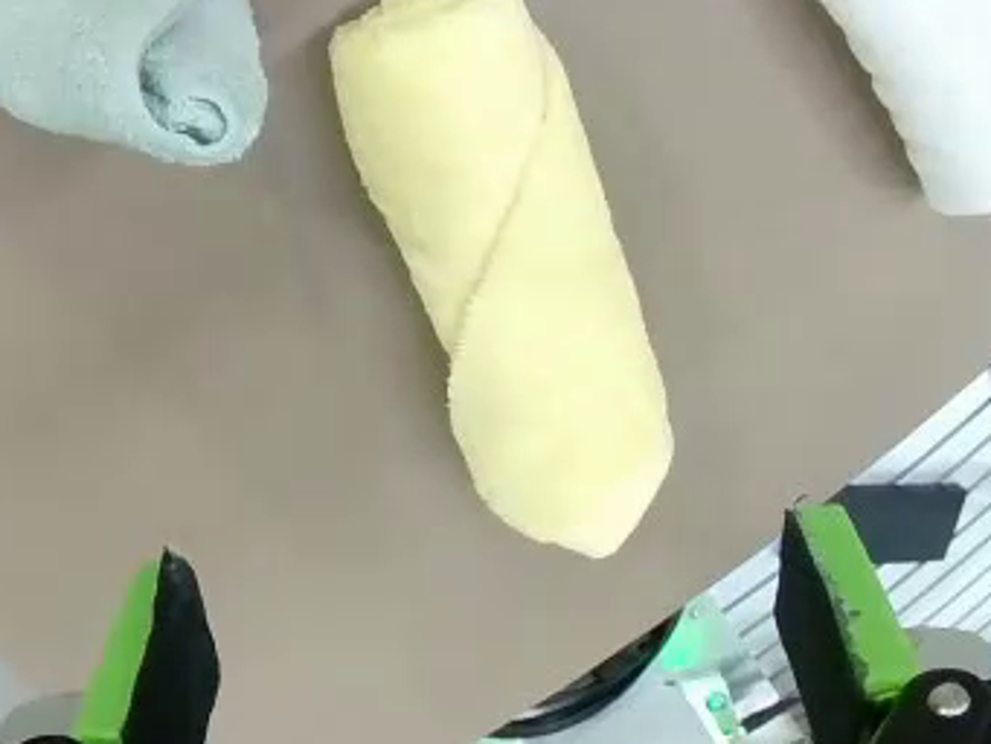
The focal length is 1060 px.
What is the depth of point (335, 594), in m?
0.498
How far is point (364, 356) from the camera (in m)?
0.468
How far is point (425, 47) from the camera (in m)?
0.364
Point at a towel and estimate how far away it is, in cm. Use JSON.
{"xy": [463, 132], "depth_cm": 37.3}
